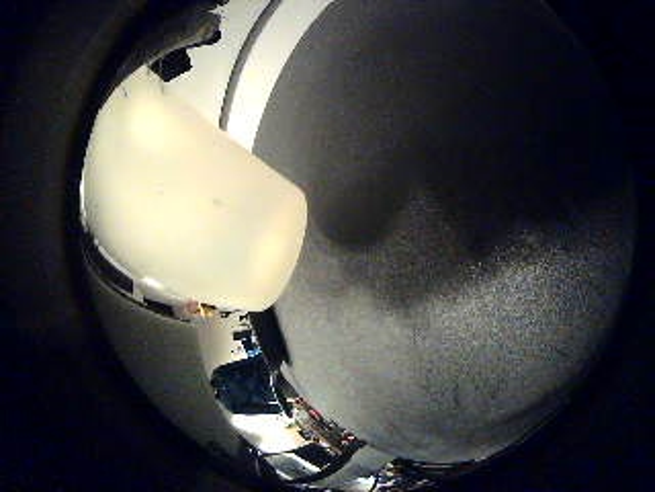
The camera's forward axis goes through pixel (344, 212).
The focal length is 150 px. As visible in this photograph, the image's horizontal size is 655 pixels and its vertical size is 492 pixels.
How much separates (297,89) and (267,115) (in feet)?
0.811

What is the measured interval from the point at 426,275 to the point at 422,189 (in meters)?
0.034

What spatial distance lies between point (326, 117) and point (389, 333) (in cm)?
15.8

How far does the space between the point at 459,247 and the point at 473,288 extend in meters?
0.016

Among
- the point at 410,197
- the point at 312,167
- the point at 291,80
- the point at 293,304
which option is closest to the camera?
the point at 410,197

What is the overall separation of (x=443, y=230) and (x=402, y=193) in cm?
2.4

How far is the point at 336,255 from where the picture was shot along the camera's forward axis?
0.098 meters

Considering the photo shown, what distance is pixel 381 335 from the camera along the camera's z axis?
0.068 meters

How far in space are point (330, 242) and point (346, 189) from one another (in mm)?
38

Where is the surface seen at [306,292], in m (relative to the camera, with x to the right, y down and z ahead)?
(-0.047, 0.072, 0.131)

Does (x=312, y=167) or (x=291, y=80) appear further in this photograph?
(x=291, y=80)

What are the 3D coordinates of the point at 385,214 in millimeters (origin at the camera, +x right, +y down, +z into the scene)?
(14, 0, 73)

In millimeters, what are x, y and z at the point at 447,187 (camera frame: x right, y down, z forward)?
(34, -10, 53)

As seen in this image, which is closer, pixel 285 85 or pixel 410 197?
pixel 410 197

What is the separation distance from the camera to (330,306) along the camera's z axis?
102 millimetres

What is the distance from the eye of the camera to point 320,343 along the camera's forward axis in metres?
0.115

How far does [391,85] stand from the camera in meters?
0.072

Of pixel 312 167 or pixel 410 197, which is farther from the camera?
pixel 312 167

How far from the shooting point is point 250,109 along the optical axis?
0.381 meters

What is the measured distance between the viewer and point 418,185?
6.1 centimetres

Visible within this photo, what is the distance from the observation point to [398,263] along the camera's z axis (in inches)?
2.58

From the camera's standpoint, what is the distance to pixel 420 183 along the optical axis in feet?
0.199

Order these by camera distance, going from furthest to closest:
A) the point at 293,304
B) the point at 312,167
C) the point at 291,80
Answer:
the point at 291,80, the point at 293,304, the point at 312,167
